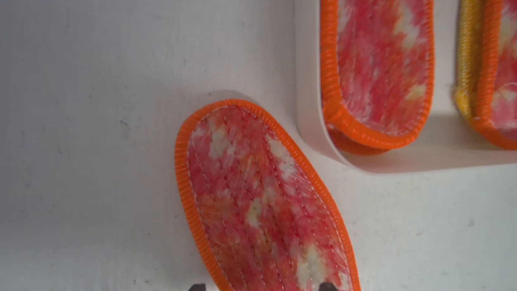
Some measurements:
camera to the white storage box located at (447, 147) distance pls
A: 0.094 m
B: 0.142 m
B

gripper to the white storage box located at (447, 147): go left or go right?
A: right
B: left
A

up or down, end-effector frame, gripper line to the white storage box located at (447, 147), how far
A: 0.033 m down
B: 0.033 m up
B

